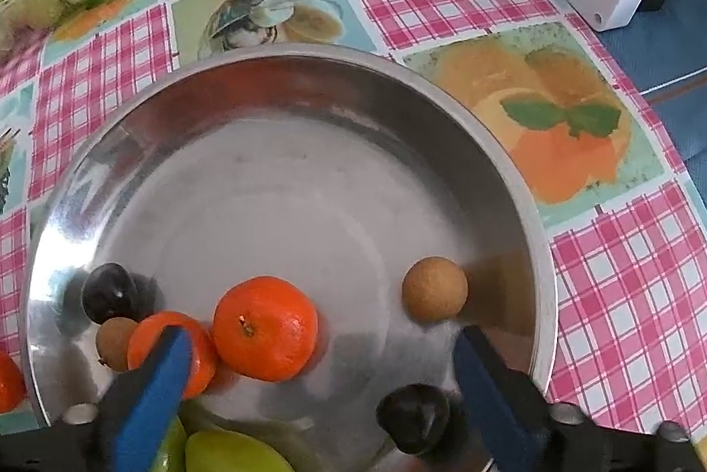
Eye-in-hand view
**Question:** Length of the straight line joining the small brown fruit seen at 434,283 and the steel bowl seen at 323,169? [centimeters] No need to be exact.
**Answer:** The distance is about 8 cm.

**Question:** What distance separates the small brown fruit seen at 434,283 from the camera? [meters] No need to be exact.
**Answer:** Close to 0.15 m.

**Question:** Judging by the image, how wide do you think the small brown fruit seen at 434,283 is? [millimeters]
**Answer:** Approximately 26 mm.

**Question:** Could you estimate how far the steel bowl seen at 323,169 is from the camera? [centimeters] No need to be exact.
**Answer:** Approximately 19 cm.

